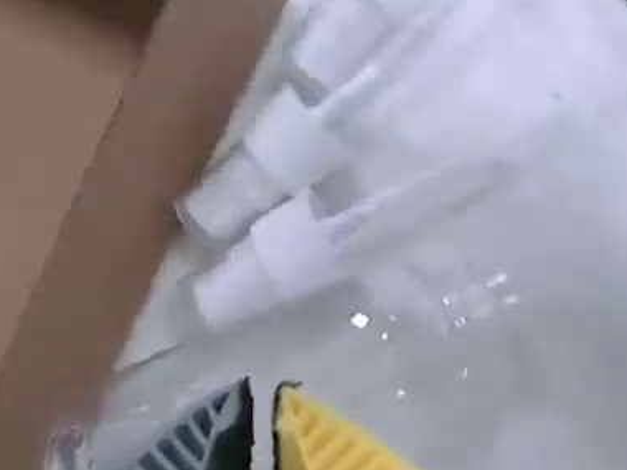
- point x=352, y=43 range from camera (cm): 23.1
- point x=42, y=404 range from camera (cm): 22.6
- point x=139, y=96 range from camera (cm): 19.7
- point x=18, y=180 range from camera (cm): 28.7
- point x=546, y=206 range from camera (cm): 22.1
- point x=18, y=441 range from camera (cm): 22.3
